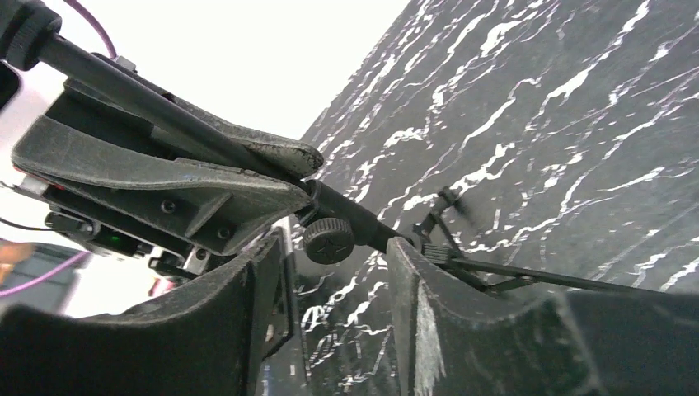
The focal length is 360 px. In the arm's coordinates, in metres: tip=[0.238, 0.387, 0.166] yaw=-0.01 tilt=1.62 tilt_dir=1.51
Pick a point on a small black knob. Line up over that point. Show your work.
Small black knob: pixel (328, 237)
Where the gripper would land: (331, 243)
Gap right in the image ≈ 0.003 m
Gap up in the image ≈ 0.000 m
Image right, in the arm's axes = (cos(yaw), sin(yaw)) = (cos(-0.01), sin(-0.01)) = (1.000, -0.010)
Image up, in the arm's axes = (-sin(yaw), cos(yaw)) = (0.010, 1.000)
Move = gap right * image right + gap up * image up = 0.003 * (1.000, -0.010) + 0.000 * (0.010, 1.000) = (0.003, 0.000) m
New position = tip + move = (0.238, 0.387) + (0.003, 0.000) = (0.241, 0.387) m
Distance to move = sqrt(0.003^2 + 0.000^2) = 0.003 m
Already lined up (within 0.02 m)? 0.003 < 0.02, so yes
